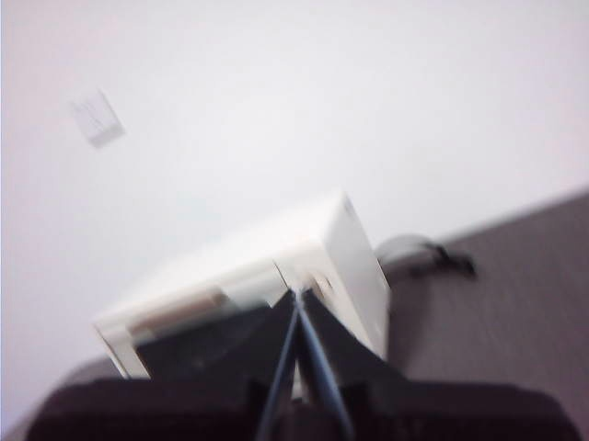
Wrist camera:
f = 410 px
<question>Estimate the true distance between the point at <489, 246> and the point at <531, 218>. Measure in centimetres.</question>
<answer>10.9 cm.</answer>
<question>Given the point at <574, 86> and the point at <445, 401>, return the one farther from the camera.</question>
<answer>The point at <574, 86>.</answer>
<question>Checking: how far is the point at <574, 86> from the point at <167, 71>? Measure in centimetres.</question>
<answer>73.1 cm.</answer>
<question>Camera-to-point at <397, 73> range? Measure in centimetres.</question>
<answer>74.7 cm.</answer>
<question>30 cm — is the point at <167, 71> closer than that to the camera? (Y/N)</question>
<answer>N.</answer>
